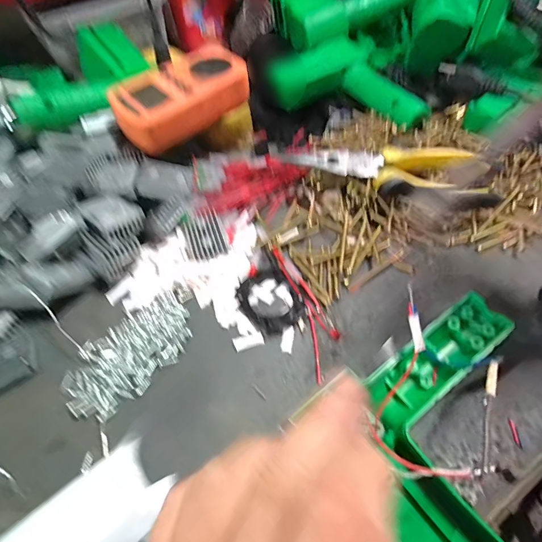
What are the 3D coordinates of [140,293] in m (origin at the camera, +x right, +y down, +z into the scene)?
(-0.106, 0.018, 0.284)

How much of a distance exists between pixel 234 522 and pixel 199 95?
325 millimetres

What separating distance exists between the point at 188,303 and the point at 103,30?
12.95 inches

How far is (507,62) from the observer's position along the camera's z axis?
378 millimetres

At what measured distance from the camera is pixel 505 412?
23.3 centimetres

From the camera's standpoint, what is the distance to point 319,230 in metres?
0.317

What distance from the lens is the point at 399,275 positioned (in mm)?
285

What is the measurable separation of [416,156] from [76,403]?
0.328 m

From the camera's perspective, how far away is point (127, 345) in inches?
10.15

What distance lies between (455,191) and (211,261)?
210mm

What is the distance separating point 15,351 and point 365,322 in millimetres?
258

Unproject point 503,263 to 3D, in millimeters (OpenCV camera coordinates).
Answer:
(191, -6, 286)

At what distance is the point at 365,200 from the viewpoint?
0.310 metres

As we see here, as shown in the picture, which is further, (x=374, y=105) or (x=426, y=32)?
(x=426, y=32)

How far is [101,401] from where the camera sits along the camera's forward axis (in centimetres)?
24.0

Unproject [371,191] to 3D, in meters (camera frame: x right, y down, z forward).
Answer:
(0.088, -0.070, 0.306)

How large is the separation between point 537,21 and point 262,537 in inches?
18.94

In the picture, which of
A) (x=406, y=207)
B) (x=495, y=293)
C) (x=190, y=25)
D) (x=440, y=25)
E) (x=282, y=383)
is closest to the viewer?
(x=282, y=383)

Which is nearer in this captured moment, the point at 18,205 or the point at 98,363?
the point at 98,363

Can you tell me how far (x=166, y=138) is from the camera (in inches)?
12.36

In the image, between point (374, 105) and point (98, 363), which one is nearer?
point (98, 363)

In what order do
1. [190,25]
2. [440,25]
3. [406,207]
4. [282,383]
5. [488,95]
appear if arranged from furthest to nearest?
[190,25]
[440,25]
[488,95]
[406,207]
[282,383]

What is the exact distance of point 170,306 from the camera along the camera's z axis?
27.5 cm
